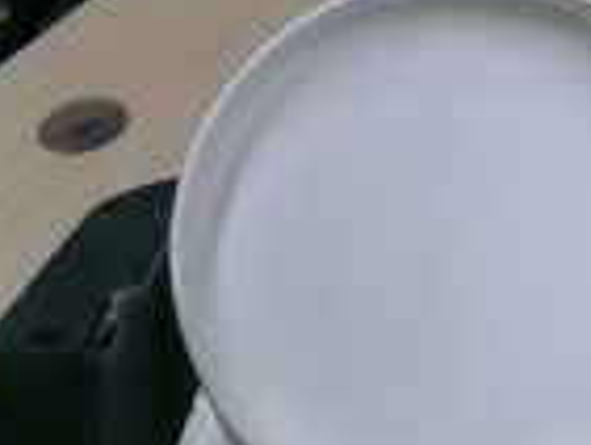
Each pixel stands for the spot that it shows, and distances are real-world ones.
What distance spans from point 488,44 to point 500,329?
2.7 cm

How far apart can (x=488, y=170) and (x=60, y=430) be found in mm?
43

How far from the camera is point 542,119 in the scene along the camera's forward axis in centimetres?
8.4

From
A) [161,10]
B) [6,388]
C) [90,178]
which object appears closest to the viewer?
[6,388]

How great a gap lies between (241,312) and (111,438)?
15 millimetres

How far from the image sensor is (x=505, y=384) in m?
0.079

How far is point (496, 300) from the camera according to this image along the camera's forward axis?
0.264 feet

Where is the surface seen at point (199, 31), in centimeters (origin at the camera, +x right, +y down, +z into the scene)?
(-5.9, -12.0, 57.2)

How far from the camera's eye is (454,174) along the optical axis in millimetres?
84

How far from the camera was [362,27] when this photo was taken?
8.5 centimetres

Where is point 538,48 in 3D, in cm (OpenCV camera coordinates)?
(2.3, -1.7, 8.5)

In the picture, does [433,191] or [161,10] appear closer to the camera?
[433,191]

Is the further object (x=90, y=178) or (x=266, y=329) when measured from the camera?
(x=90, y=178)

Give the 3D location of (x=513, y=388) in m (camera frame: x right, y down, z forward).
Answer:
(0.019, 0.014, 0.078)

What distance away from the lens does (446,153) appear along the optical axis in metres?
0.084

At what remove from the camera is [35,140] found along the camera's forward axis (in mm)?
506

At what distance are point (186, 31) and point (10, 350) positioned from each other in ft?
1.708

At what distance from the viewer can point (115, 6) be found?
0.602m

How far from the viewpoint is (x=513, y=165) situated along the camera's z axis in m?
0.083

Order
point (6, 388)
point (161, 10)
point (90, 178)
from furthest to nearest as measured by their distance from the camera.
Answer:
1. point (161, 10)
2. point (90, 178)
3. point (6, 388)
